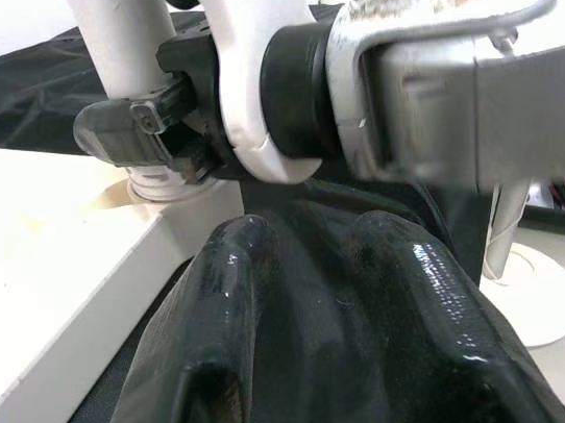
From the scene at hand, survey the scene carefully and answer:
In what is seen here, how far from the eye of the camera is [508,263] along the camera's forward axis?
928 millimetres

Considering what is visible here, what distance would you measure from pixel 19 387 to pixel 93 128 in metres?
0.093

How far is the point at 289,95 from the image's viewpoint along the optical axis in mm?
116

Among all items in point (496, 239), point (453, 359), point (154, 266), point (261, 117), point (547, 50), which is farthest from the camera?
point (496, 239)

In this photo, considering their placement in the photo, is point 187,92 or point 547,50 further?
point 187,92

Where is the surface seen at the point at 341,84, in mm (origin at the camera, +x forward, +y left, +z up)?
(109, -15, 33)

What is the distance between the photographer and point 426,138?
0.109 meters

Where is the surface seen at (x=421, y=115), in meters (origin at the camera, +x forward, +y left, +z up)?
(0.105, -0.034, 0.024)

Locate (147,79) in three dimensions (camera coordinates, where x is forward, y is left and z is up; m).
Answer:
(0.154, 0.050, 0.049)

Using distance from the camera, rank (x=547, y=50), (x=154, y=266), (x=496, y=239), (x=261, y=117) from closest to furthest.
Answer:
(x=547, y=50) → (x=261, y=117) → (x=154, y=266) → (x=496, y=239)

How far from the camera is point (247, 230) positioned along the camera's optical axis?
0.280 ft

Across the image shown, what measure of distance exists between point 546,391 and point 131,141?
13.8cm

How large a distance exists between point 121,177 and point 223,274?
171 millimetres

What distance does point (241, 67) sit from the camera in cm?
11.7

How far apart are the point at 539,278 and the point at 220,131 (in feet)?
3.201

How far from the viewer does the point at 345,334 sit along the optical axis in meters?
0.168

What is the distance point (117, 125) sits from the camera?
150 millimetres

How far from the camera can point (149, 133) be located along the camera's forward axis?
137 millimetres

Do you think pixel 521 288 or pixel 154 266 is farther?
pixel 521 288

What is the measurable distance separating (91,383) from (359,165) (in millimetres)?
128

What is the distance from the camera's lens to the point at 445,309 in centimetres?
6.1

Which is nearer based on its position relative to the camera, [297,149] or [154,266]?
[297,149]

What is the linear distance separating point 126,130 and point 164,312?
0.334 ft
